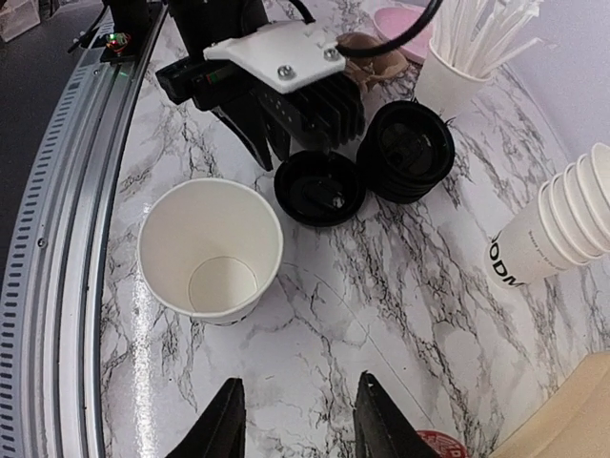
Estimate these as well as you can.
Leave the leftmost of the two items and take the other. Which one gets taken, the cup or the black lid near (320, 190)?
The cup.

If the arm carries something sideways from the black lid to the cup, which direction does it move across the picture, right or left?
Right.

